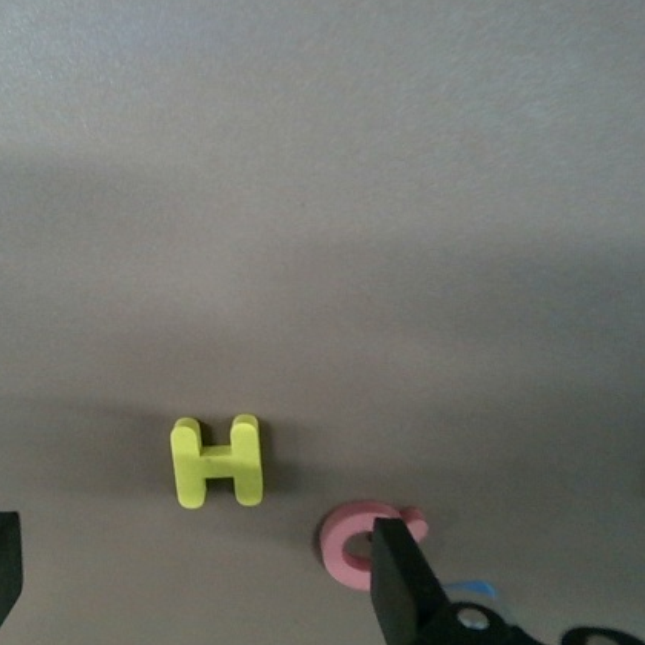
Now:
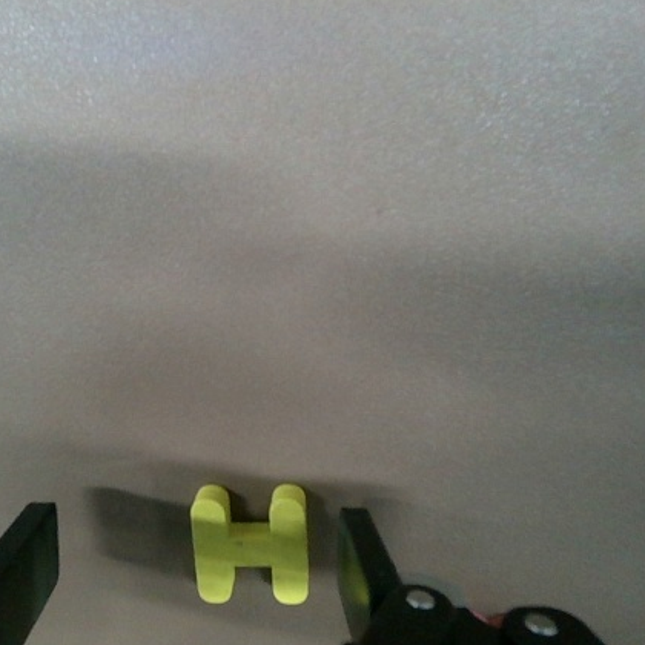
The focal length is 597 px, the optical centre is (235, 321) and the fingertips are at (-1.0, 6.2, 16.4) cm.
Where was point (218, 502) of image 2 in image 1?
[192, 432]
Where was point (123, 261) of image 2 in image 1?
[112, 246]
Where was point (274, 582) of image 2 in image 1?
[236, 489]
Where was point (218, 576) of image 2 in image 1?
[193, 487]
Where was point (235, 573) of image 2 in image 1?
[206, 484]
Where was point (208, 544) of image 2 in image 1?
[184, 463]
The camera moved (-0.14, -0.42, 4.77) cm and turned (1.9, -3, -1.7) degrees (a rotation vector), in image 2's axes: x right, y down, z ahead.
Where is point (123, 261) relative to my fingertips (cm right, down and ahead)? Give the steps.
Match in image 1: (112, 246)
Lens distortion: small
Corrected for the turn = (112, 246) rotated by (-1.9, 3, 1.7) degrees = (147, 264)
Parallax in x = 147 − 123 = 24 px
Pixels from centre = 147 − 235 = -88 px
Depth = (focal length × move right − pixels from centre × move ahead) ÷ parallax = (597 × (-0.14) − (-88) × 4.77) ÷ 24 = (-83.58 − (-419.76)) ÷ 24 = 336.18 ÷ 24 = 14.0 cm
Right of the camera = (x − centre x) × depth ÷ focal length = (123 − 235) × 14.0 ÷ 597 = -2.6 cm
Down from the camera = (y − centre y) × depth ÷ focal length = (261 − 321) × 14.0 ÷ 597 = -1.4 cm
From the fingertips = (right, down, depth) − fingertips = (-2.6, -1.4, 14.0) − (-1.0, 6.2, 16.4) = (-1.6, -7.6, -2.4) cm
Is that point where the fingertips would close? no
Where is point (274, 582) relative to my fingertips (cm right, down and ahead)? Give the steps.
Match in image 1: (236, 489)
Lens distortion: small
Corrected for the turn = (236, 489) rotated by (-1.9, 3, 1.7) degrees = (262, 511)
Parallax in y = 511 − 582 = -71 px
Pixels from centre = 511 − 321 = 190 px
Depth = (focal length × move down − pixels from centre × move ahead) ÷ parallax = (597 × (-0.42) − 190 × 4.77) ÷ (-71) = (-250.74 − 906.3) ÷ (-71) = -1157.04 ÷ (-71) = 16.3 cm
Right of the camera = (x − centre x) × depth ÷ focal length = (274 − 235) × 16.3 ÷ 597 = 1.1 cm
Down from the camera = (y − centre y) × depth ÷ focal length = (582 − 321) × 16.3 ÷ 597 = 7.1 cm
From the fingertips = (right, down, depth) − fingertips = (1.1, 7.1, 16.3) − (-1.0, 6.2, 16.4) = (2.1, 0.9, -0.1) cm
Is that point where the fingertips would close? maybe
